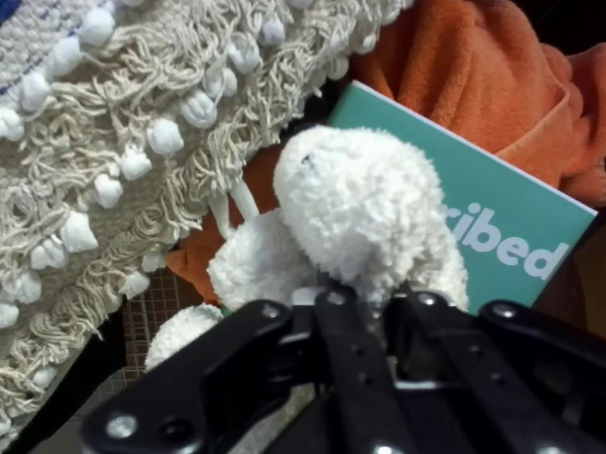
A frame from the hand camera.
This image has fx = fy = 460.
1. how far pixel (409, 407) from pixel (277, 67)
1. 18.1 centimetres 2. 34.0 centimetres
1. 18.1 centimetres
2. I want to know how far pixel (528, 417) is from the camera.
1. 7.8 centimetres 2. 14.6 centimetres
1. 7.8 centimetres
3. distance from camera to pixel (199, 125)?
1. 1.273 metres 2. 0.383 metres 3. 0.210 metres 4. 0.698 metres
3. 0.210 metres
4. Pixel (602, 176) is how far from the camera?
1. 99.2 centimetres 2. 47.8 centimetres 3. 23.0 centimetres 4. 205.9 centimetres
2. 47.8 centimetres
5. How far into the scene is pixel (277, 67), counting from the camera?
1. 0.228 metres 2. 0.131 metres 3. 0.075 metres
1. 0.228 metres
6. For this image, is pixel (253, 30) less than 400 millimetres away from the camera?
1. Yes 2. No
1. Yes
